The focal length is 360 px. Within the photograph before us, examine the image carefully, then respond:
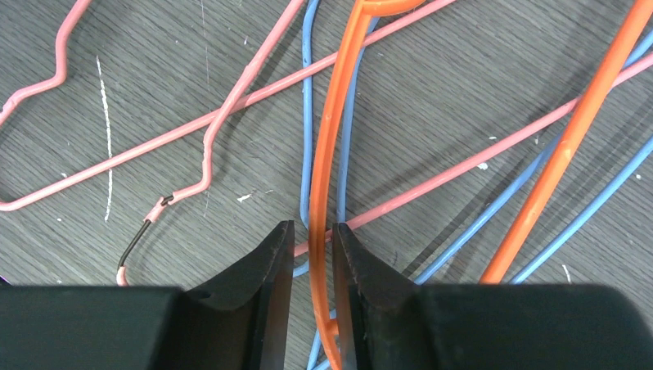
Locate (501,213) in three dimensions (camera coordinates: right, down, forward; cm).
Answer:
(7.7, 1.3, 15.8)

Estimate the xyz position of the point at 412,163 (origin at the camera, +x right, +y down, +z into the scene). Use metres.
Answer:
(0.038, -0.010, 0.159)

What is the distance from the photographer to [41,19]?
166 millimetres

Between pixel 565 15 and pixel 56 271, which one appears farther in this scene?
pixel 56 271

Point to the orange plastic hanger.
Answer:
(323,175)

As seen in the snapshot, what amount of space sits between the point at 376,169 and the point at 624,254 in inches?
4.47

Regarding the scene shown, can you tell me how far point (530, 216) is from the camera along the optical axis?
138 millimetres

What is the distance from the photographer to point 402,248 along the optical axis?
163 mm

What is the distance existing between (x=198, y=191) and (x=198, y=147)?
21 mm

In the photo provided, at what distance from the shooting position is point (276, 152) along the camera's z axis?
163 mm

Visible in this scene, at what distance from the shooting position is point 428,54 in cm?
15.4

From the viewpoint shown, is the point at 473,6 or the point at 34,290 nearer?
the point at 34,290

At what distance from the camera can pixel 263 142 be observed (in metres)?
0.163

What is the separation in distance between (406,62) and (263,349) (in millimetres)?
128

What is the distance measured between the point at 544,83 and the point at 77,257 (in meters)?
0.236

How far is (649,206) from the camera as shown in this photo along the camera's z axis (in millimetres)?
153

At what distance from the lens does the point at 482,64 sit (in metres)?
0.153

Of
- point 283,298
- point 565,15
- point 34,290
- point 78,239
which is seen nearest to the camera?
point 34,290
